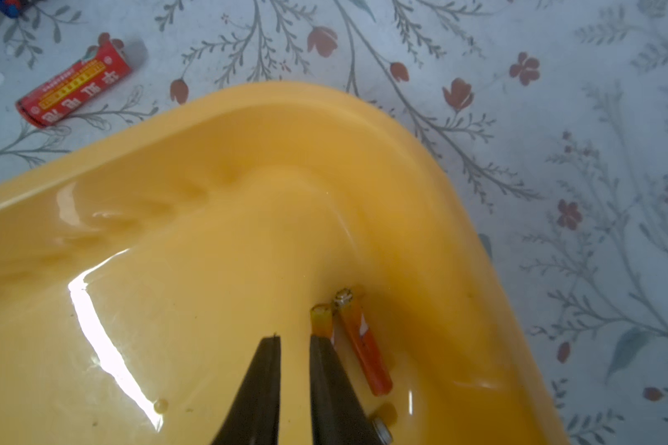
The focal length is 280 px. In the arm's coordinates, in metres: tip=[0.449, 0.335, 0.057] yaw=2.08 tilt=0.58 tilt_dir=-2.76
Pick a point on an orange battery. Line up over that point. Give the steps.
Orange battery: pixel (349, 304)
Going straight down, the gripper lands at: (290, 321)
Error right in the picture: about 0.025 m
Error up in the picture: about 0.010 m
Picture right, in the arm's axes = (cos(yaw), sin(yaw)) = (cos(2.08), sin(2.08)) = (-0.487, 0.873)
Picture up, in the arm's axes = (-sin(yaw), cos(yaw)) = (-0.873, -0.487)
Move = error right * picture right + error up * picture up = 0.025 * (-0.487, 0.873) + 0.010 * (-0.873, -0.487) = (-0.021, 0.017) m
New position = tip + move = (0.449, 0.335) + (-0.021, 0.017) = (0.428, 0.352) m
Length of the move = sqrt((-0.021)^2 + 0.017^2) = 0.027 m
Already lined up (within 0.02 m)? 0.027 >= 0.02, so no
